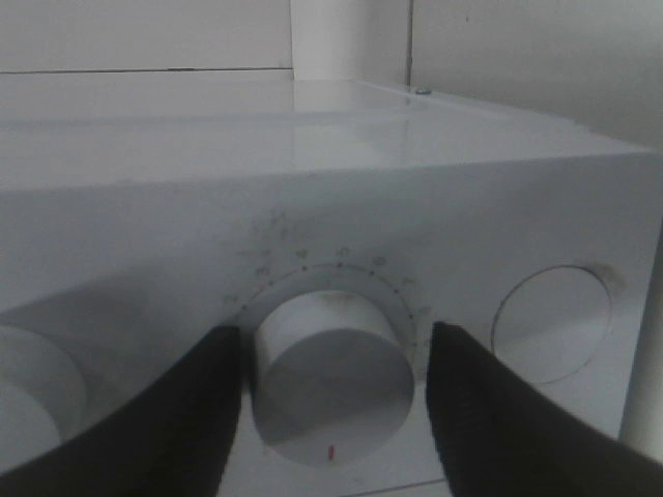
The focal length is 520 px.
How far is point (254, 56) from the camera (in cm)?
86.0
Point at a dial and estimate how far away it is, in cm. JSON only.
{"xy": [329, 312], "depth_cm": 11.3}
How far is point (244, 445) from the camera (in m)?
0.132
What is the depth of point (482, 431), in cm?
8.6
